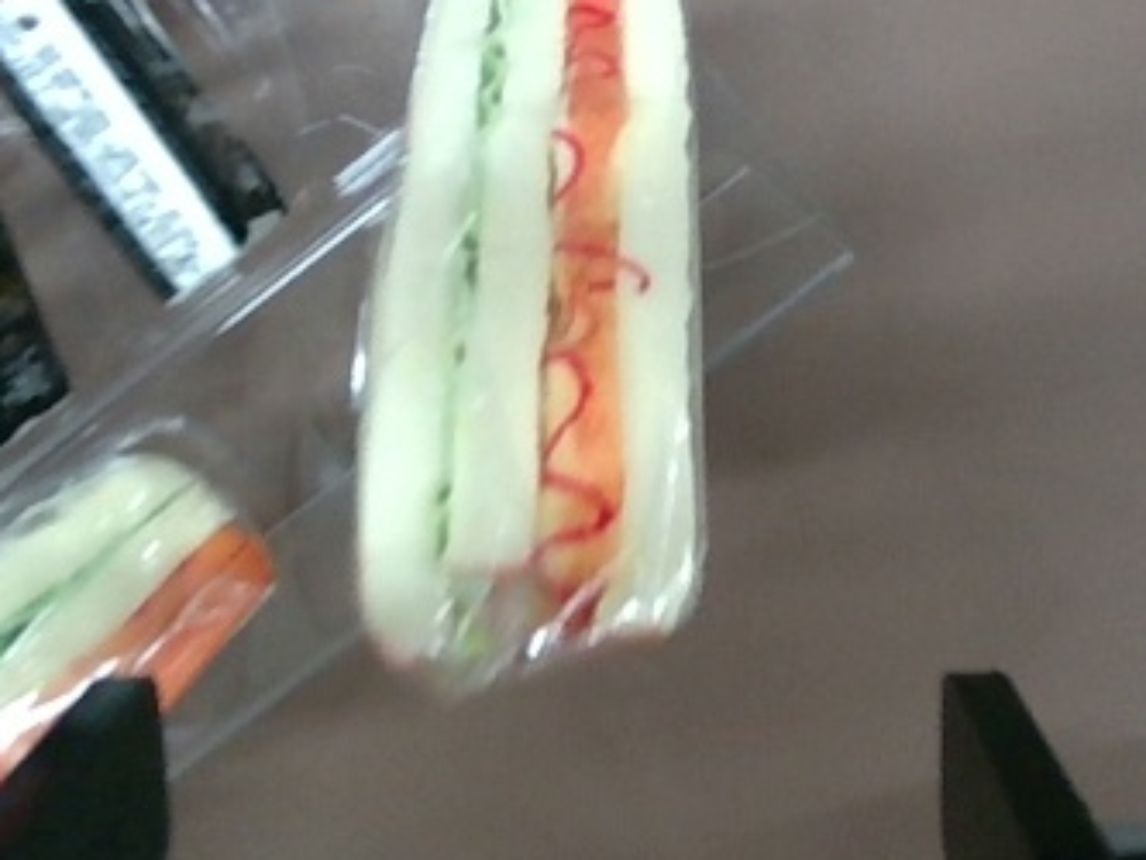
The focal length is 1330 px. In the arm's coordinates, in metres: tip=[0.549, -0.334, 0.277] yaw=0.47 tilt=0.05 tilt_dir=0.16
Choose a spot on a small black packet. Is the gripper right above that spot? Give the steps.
Small black packet: pixel (77, 56)
Going straight down, the gripper lands at: (570, 555)
Offset right in the image ≈ -0.104 m
Offset up in the image ≈ 0.074 m
Image right, in the arm's axes = (cos(yaw), sin(yaw)) = (cos(0.47), sin(0.47)) = (0.892, 0.453)
Image up, in the arm's axes = (-sin(yaw), cos(yaw)) = (-0.453, 0.892)
Move = offset right · image right + offset up · image up = -0.104 · (0.892, 0.453) + 0.074 · (-0.453, 0.892) = (-0.126, 0.019) m
New position = tip + move = (0.549, -0.334) + (-0.126, 0.019) = (0.423, -0.315) m
Length of the move = √((-0.126)² + 0.019²) = 0.127 m
Lined up (within 0.02 m)? 0.127 ≥ 0.02, so no
